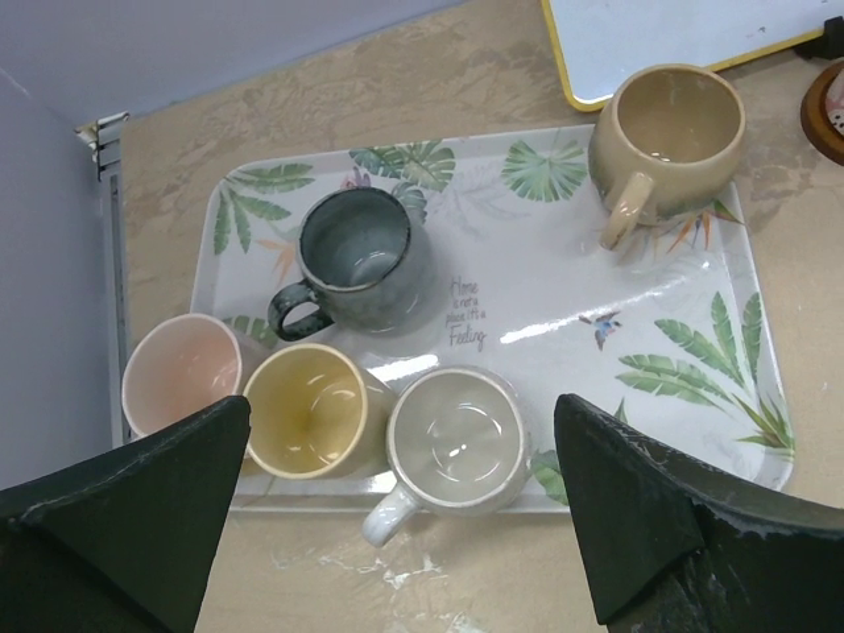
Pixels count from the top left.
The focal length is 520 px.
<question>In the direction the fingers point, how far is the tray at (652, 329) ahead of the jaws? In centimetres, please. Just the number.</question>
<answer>16.9</answer>
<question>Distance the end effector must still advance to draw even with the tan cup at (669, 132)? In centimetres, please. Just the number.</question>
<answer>29.0</answer>
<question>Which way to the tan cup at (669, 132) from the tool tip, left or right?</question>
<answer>right</answer>
